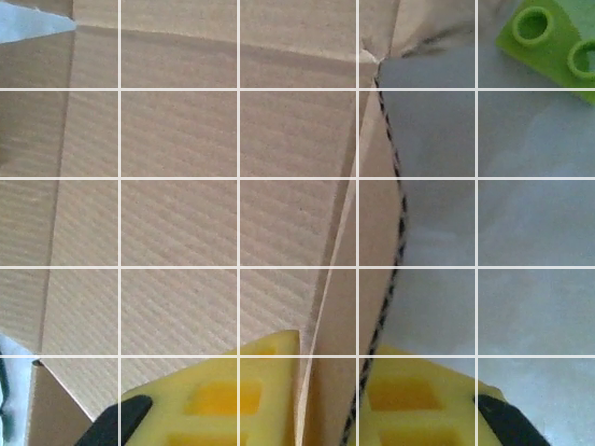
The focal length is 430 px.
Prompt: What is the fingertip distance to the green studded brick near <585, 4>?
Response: ~105 mm

